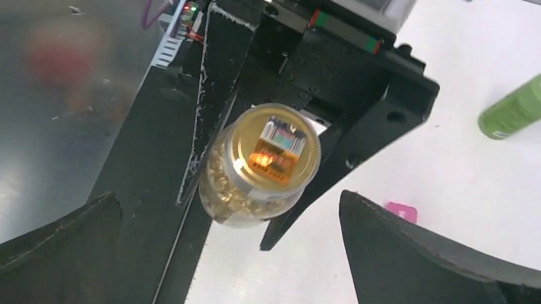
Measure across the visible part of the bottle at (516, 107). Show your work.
True size ≈ 4.6 cm
Edge pixels: (508, 95), (527, 124)
Size in pixels = √((527 - 508)² + (124 - 95)²) = 35 px
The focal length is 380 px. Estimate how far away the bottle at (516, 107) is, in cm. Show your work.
Depth = focal length · true size / size in pixels = 380 · 4.6 / 35 = 49.9 cm
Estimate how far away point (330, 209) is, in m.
0.515
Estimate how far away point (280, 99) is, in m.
0.226
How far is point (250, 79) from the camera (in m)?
0.218
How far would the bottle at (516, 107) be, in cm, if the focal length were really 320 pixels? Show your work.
Depth = focal length · true size / size in pixels = 320 · 4.6 / 35 = 42.1 cm
